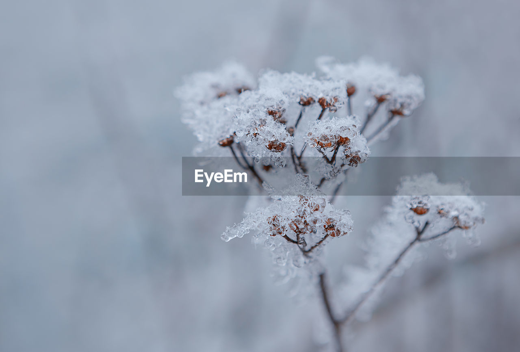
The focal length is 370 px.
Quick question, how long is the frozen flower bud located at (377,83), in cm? 2.9 centimetres
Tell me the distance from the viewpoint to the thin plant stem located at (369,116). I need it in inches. 3.8 inches
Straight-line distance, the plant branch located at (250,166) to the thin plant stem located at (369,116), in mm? 35 millimetres
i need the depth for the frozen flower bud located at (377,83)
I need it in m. 0.095 metres
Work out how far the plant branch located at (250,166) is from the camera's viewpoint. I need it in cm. 8.7 centimetres
